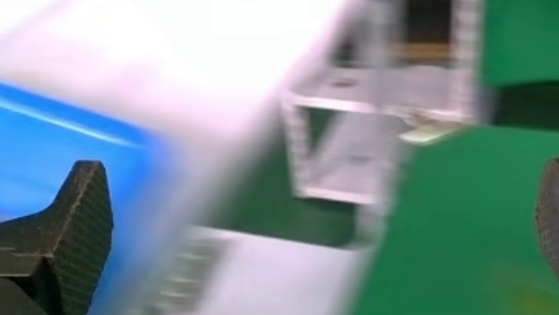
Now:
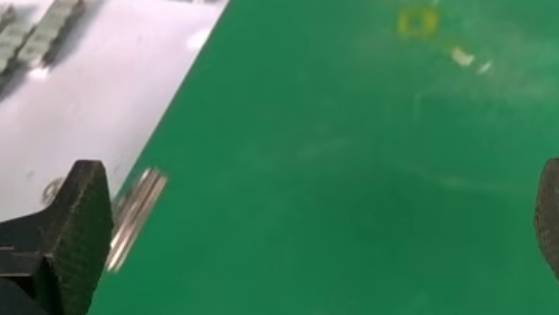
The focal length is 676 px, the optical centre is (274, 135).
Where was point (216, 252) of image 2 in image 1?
out of view
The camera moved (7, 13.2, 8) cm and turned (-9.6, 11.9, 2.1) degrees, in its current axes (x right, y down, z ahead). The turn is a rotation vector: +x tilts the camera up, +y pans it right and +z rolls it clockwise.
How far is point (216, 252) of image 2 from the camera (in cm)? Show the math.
Match in image 1: out of view, so can't triangulate
Depth ≈ 37.7 cm
